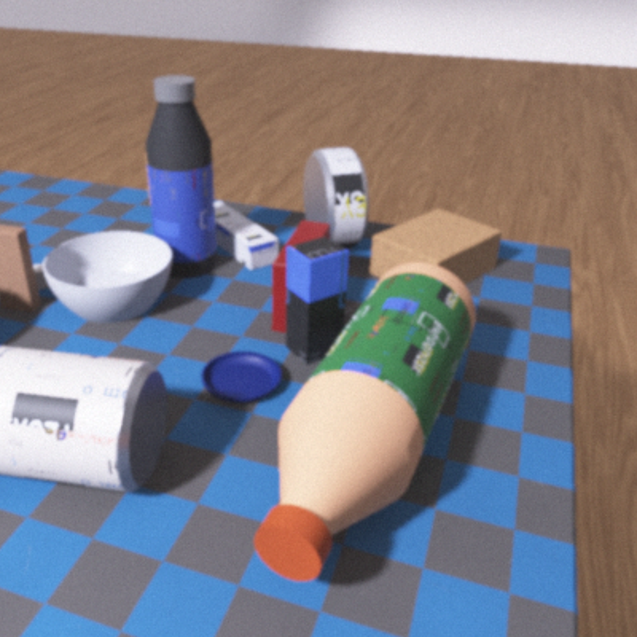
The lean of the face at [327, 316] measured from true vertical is 0 degrees.
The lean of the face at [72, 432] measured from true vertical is 30 degrees.
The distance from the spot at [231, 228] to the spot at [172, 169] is 0.093 metres.
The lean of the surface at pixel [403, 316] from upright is 84 degrees.
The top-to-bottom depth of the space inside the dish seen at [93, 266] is 0.030 metres.
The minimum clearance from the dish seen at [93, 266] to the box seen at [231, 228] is 0.071 metres.
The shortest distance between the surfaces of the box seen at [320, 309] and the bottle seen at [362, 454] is 0.012 metres.
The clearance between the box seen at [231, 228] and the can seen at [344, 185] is 0.039 metres.
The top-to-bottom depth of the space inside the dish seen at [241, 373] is 0.006 metres.
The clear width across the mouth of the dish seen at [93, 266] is 0.091 metres.
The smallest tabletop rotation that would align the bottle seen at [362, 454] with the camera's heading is 21 degrees.
